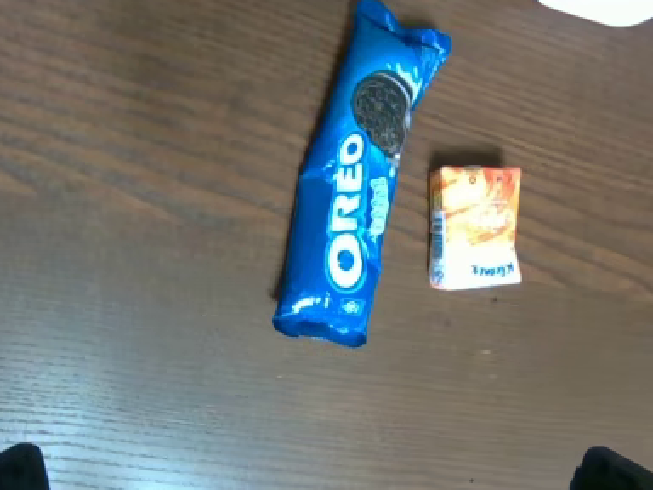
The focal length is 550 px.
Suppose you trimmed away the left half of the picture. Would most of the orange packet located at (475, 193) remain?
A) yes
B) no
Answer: A
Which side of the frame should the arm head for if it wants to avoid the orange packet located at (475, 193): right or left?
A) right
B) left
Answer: B
